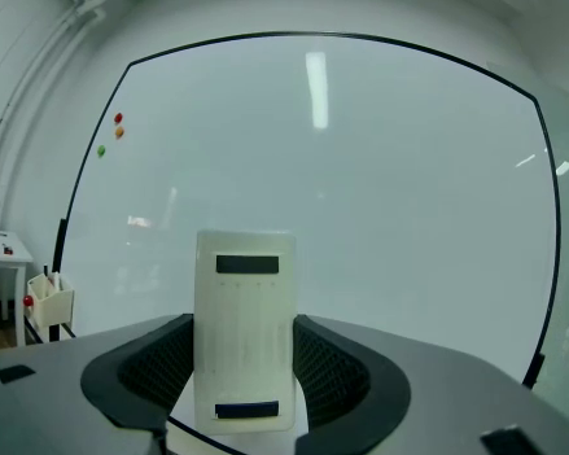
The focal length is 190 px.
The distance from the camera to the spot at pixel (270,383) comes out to 3.3 in.
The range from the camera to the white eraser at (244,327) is 3.4 in.
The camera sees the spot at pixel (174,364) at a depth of 2.6 in.
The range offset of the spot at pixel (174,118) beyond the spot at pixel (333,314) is 3.1 in.
